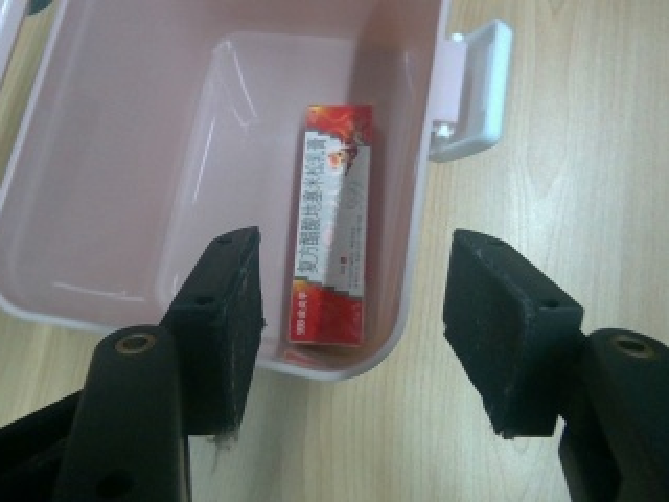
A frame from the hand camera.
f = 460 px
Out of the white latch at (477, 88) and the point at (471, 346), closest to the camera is the point at (471, 346).
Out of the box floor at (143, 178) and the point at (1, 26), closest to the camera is the point at (1, 26).
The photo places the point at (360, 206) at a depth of 261 mm.
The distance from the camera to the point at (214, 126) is 305 mm.
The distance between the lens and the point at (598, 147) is 285 mm.
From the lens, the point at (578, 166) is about 283 mm away.
